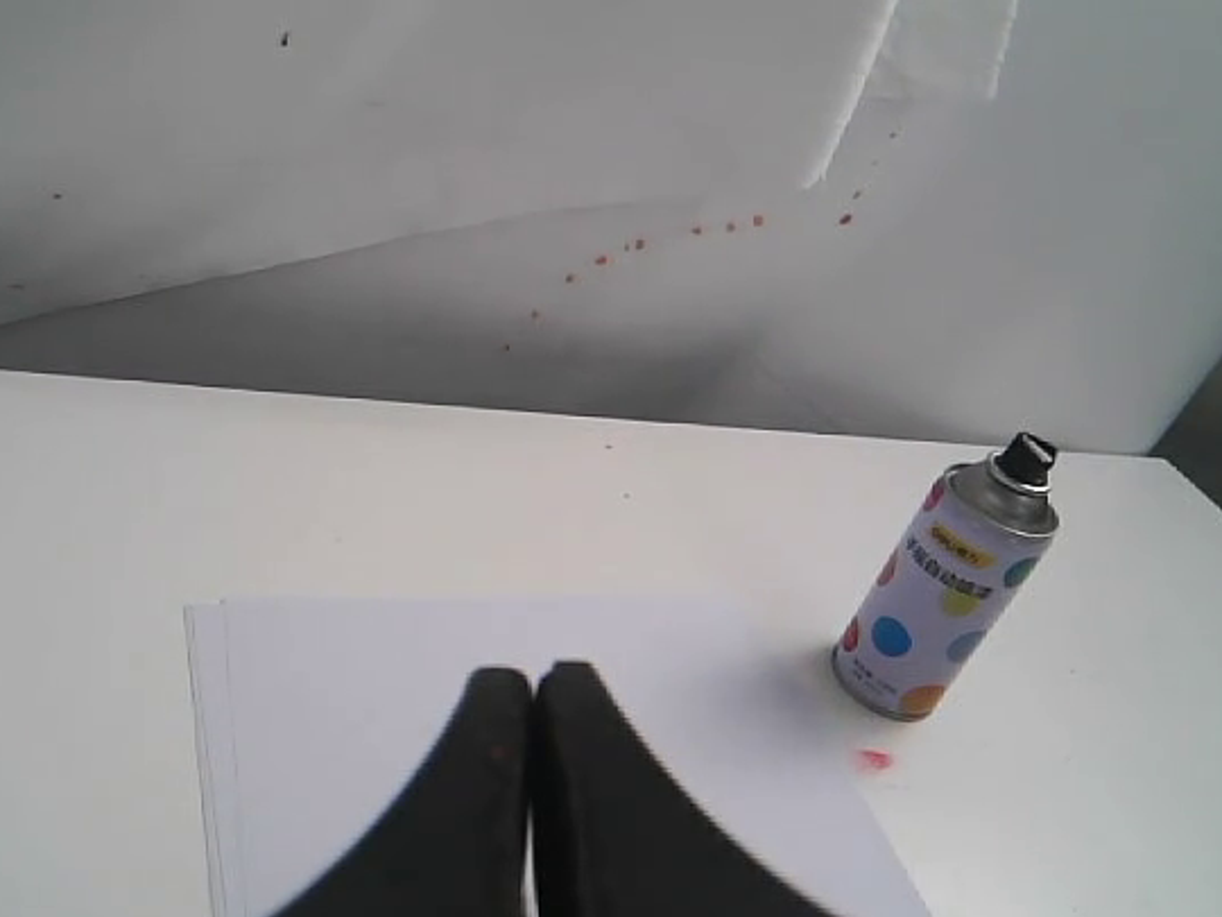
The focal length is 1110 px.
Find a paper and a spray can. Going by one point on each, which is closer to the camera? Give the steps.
Paper: pixel (326, 727), depth ≈ 50.3 cm
Spray can: pixel (940, 596), depth ≈ 56.2 cm
Compare the depths: 50.3 < 56.2
Closer to the camera: paper
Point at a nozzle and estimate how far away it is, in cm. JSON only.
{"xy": [1026, 460], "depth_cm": 54.5}
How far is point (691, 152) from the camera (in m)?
0.729
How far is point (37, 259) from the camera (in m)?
0.686
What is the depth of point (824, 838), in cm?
53.2
